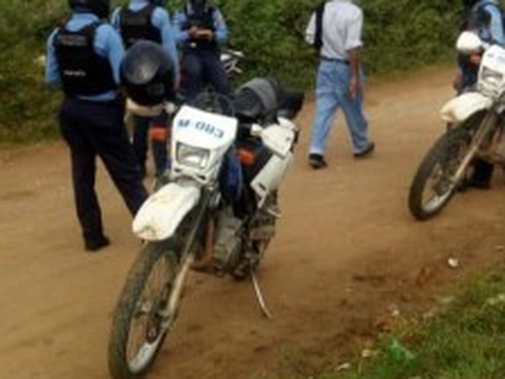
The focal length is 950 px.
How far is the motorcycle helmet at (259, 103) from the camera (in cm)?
503.5
